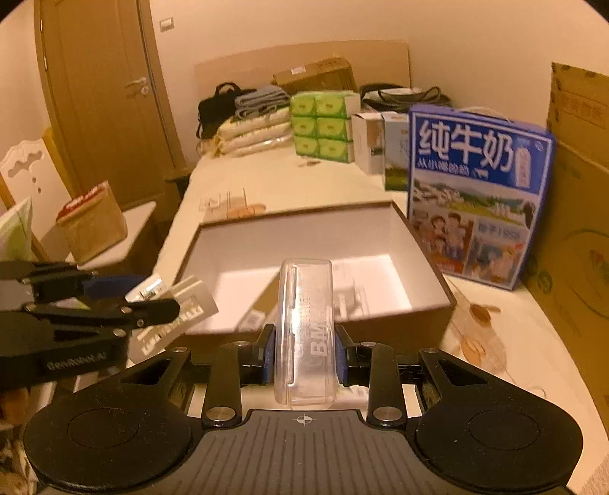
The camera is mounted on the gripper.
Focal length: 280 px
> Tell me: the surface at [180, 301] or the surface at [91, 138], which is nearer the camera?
the surface at [180, 301]
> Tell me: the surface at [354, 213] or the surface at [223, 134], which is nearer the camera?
the surface at [354, 213]
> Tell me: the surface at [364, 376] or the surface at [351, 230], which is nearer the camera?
the surface at [364, 376]
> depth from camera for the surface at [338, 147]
94.4 cm
